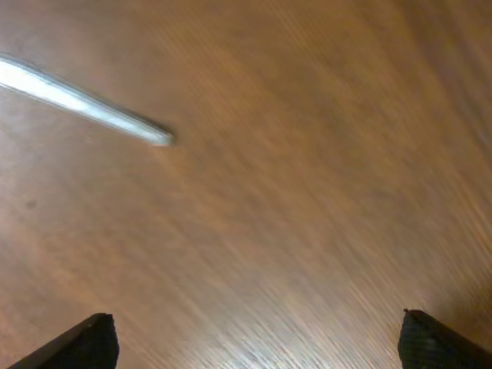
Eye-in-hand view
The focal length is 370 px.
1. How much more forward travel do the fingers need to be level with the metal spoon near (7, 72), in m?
The along-axis distance from the fingertips to the metal spoon near (7, 72) works out to 0.082 meters.
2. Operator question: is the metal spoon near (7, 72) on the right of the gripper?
No.
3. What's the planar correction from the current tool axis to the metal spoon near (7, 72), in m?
To center the metal spoon near (7, 72) on the tool axis, the gripper moves 0.101 meters left and 0.056 meters up.
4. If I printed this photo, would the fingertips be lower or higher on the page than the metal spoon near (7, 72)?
In the photo, the fingertips appear lower than the metal spoon near (7, 72).
